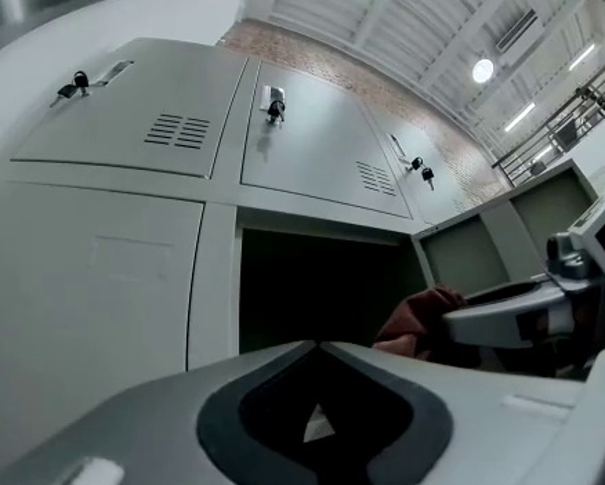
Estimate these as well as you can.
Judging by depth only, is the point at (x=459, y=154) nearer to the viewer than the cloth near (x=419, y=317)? No.
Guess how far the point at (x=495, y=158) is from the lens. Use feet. 12.2 ft.
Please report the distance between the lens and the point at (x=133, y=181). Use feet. 0.5 ft.
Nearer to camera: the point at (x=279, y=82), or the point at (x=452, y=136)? The point at (x=279, y=82).
